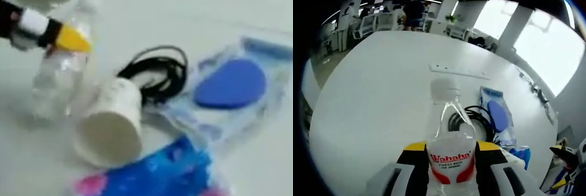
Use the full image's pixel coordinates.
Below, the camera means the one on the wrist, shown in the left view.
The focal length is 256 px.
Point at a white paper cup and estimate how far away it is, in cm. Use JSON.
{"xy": [111, 122], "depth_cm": 22.9}
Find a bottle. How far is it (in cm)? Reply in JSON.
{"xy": [57, 75], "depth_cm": 28.7}
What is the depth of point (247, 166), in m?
0.237
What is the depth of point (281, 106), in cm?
28.9
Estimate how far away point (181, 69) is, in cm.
34.9
